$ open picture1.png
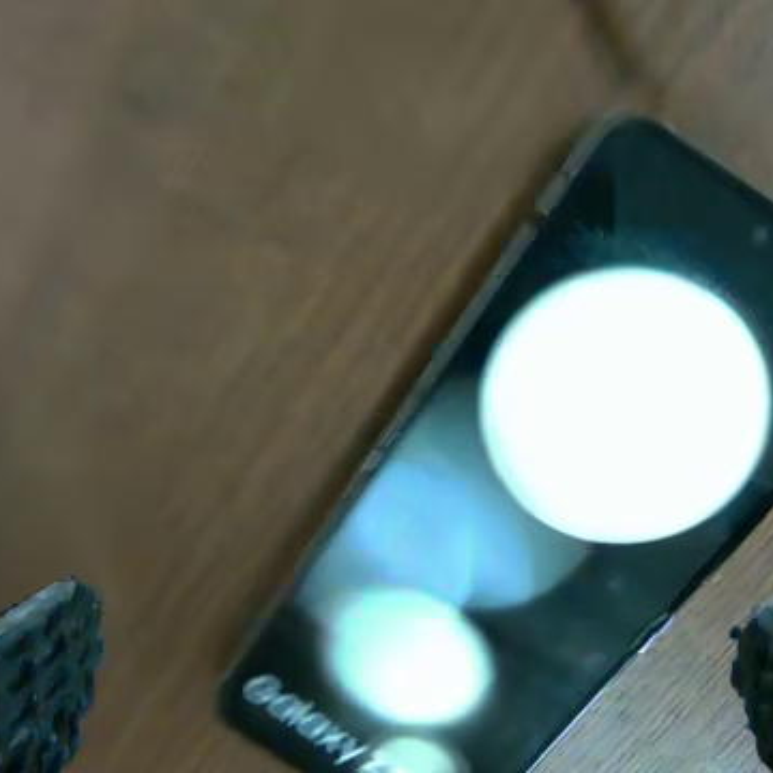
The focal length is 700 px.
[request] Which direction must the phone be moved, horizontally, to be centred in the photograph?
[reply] left
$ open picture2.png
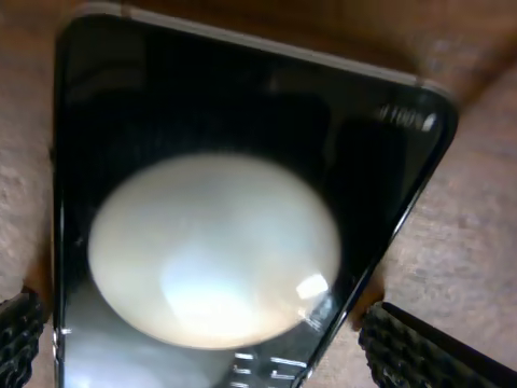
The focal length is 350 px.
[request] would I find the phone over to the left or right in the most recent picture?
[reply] left
